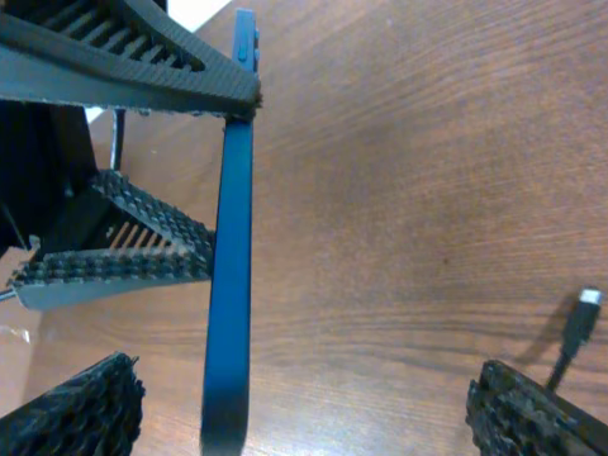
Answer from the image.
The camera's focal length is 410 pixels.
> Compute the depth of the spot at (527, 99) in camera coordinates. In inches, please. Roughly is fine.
9in.
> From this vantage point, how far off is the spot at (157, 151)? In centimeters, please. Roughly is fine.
57cm.
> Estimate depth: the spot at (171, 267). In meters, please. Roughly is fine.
0.16m.
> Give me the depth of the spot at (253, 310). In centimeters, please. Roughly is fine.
34cm.
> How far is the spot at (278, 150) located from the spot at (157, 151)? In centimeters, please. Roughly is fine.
26cm.
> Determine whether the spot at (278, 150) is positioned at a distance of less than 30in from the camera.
Yes.
